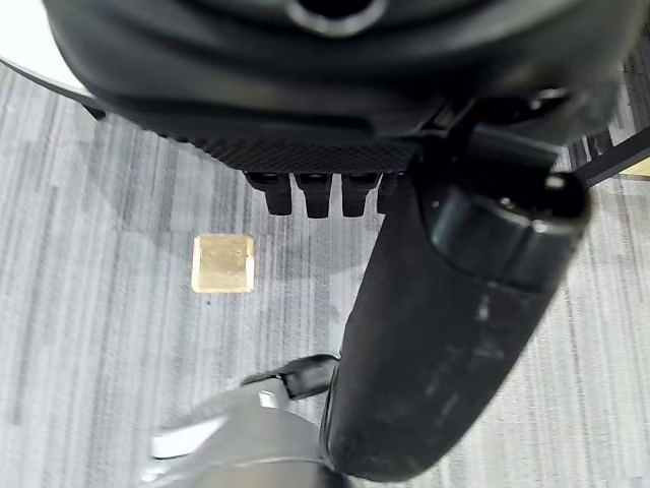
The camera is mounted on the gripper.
In camera coordinates, pixel 79,207 has a depth of 63 cm.
Pixel 138,254 sits 62 cm from the camera.
Judging by eye, pixel 163,167 is 67 cm from the camera.
